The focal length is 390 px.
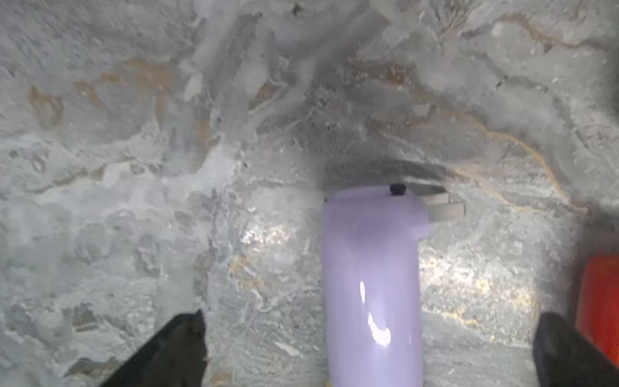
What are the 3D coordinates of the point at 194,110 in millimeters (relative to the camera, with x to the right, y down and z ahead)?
(-46, -34, 168)

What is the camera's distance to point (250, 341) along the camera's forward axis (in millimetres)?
194

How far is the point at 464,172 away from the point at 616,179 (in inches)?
2.53

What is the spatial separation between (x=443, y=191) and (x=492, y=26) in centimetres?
6.6

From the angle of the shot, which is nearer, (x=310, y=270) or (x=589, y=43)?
(x=589, y=43)

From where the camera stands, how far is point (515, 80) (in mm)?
143

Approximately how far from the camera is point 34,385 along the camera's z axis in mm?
215

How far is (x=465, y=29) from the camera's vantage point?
0.461ft

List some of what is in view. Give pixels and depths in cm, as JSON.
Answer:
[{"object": "tabletop", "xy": [57, 87], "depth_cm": 17.4}, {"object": "lilac flashlight", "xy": [372, 330], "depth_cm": 14.5}]

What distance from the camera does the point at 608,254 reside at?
0.16m

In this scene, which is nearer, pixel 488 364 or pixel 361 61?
pixel 361 61

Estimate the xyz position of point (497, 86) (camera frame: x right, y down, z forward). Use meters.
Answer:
(0.076, -0.040, 0.145)

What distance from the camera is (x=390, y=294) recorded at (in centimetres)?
14.1

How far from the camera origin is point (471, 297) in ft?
0.57

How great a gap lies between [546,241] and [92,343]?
20.3 cm

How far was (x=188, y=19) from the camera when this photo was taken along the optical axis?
0.16m

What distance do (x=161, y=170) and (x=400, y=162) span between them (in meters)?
0.10

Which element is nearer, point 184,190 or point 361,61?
point 361,61
